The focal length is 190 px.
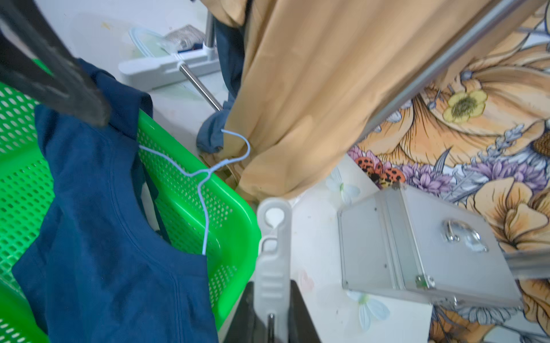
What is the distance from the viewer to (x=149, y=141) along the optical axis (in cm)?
27.0

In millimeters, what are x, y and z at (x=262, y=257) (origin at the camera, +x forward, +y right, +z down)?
(73, -3, 28)

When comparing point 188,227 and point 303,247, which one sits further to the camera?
point 303,247

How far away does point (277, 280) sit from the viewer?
0.239 ft

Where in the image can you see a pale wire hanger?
[209, 171]

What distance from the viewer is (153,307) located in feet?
0.62

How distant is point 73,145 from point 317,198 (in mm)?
425

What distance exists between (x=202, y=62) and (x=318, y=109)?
1.048 ft

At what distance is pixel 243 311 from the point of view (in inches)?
2.86

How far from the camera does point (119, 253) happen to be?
21.2 centimetres

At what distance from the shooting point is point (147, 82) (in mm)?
386

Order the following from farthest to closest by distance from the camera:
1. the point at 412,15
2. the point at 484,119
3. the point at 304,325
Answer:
the point at 484,119, the point at 412,15, the point at 304,325

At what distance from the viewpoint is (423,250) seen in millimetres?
285

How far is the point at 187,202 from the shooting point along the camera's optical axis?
0.32 metres

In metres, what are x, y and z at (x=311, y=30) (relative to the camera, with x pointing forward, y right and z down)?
(0.199, 0.043, -0.143)

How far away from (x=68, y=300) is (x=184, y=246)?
130 millimetres

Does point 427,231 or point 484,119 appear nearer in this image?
point 427,231

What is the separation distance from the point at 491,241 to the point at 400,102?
13.46 inches
